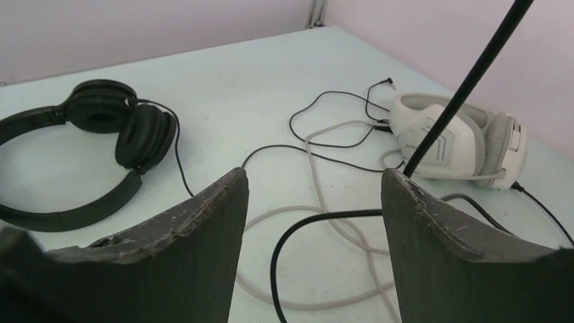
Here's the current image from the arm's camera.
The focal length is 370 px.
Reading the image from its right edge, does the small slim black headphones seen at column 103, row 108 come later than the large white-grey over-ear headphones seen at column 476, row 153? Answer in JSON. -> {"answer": "yes"}
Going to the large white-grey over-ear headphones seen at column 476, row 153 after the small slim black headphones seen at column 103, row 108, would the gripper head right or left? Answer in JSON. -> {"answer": "right"}
